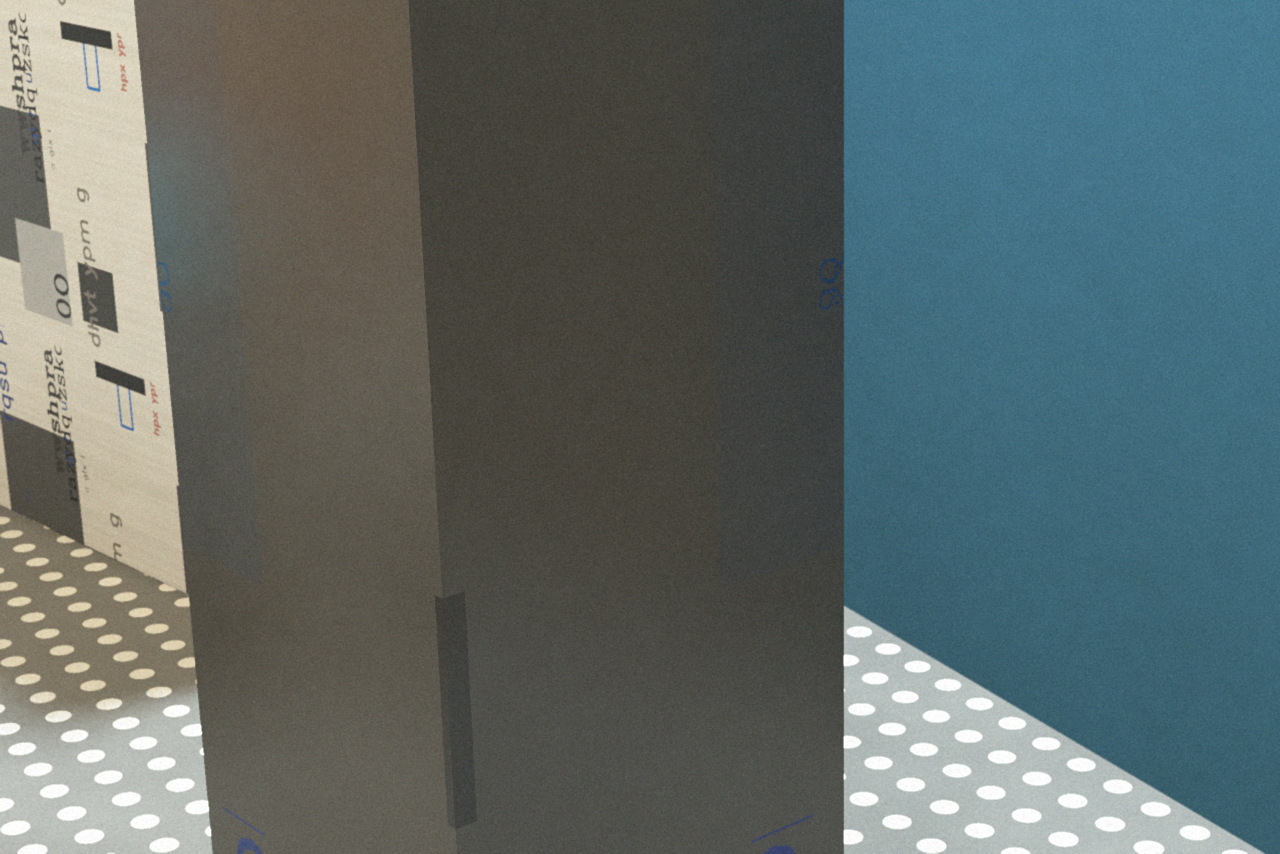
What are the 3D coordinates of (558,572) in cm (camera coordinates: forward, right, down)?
(33.6, -1.1, 2.0)

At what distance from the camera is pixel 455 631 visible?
0.327 metres

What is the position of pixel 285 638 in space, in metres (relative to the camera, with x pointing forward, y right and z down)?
(0.360, -0.051, 0.030)

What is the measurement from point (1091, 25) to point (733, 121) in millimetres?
357

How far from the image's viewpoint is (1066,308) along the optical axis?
0.702m

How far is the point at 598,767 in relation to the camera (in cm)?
34.9

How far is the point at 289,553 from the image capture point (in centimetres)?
35.3

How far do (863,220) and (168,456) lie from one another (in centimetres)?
29.9

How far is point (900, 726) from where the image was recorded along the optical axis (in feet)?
1.604

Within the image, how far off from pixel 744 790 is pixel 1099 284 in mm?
349

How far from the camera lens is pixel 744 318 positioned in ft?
1.139

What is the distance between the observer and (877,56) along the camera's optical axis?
76.1 cm

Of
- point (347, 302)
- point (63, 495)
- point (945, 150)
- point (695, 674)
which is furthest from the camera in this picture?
point (945, 150)

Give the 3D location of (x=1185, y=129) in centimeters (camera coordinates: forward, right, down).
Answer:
(64.5, 14.0, -7.7)

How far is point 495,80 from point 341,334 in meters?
0.042

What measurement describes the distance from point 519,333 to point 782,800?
94 millimetres

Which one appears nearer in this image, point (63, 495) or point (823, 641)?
point (823, 641)

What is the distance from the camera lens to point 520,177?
31.6 centimetres

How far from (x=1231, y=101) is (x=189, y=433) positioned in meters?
0.347

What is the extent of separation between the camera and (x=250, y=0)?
0.327m

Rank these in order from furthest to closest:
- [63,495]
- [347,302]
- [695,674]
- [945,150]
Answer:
[945,150]
[63,495]
[695,674]
[347,302]

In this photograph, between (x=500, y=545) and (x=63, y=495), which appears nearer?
(x=500, y=545)
